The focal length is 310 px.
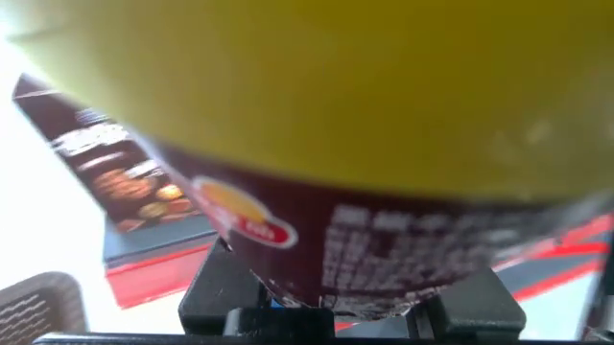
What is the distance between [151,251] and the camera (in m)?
0.260

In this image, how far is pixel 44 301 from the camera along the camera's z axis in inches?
11.58

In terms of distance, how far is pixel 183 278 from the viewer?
272mm

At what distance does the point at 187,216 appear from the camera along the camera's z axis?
0.282m

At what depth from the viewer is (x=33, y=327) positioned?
0.944ft
